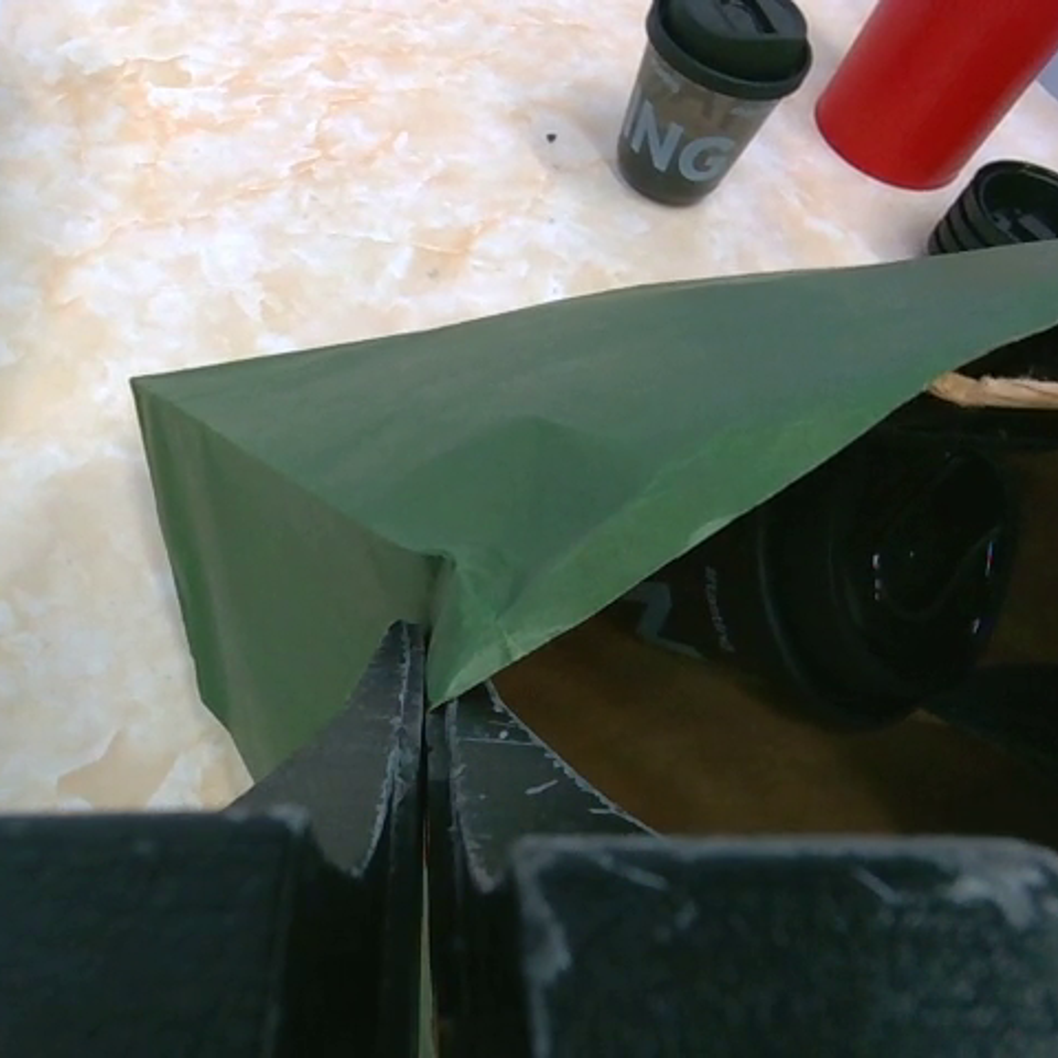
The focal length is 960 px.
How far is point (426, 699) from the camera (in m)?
0.115
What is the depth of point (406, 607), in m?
0.144
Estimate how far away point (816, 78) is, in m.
0.666
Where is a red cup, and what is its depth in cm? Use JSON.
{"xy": [935, 76], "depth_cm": 56.3}
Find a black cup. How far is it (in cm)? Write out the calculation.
Pixel: (726, 45)
Opposite edges: (635, 80), (768, 112)
Apparent span = √((768 − 635)² + (112 − 80)²) = 137 px
True span ≈ 7.2 cm
Distance from the camera = focal length × true span ÷ apparent span = 960 × 7.2 ÷ 137 = 50.5 cm
